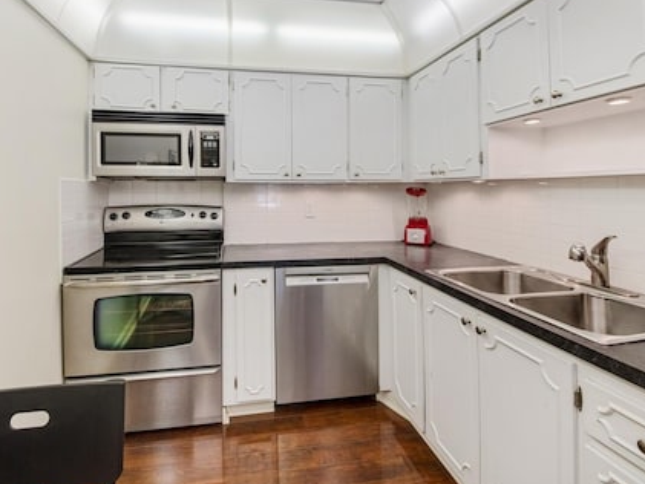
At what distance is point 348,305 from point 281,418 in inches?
31.0

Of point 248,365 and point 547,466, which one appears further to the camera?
point 248,365

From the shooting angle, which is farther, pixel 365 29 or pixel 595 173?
pixel 365 29

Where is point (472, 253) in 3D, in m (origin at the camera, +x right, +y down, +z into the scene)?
(0.96, 0.06, 2.64)

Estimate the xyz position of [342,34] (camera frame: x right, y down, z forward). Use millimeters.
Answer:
(126, -1464, 2596)

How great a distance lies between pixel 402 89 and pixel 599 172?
1.59 meters

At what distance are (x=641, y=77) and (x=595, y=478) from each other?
1.19 metres

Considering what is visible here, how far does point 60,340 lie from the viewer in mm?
1929

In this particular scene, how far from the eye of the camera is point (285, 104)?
8.38 feet

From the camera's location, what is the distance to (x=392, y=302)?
2.40 m

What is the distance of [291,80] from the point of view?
8.36 feet

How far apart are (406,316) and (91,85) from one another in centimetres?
236

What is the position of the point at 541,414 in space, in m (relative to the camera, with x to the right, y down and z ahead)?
(0.66, 0.53, 1.32)

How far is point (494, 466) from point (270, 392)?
4.08 ft

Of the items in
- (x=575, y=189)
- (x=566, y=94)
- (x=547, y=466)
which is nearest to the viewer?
(x=547, y=466)

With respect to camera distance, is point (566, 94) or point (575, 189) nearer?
point (566, 94)

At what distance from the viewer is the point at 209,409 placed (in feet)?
7.42

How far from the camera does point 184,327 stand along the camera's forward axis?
2176mm

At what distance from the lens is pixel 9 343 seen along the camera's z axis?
146 centimetres

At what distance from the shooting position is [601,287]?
5.69 ft

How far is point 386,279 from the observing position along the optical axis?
2455 millimetres

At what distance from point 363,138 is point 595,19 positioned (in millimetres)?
1494

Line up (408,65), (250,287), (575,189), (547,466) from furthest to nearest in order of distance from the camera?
1. (408,65)
2. (250,287)
3. (575,189)
4. (547,466)
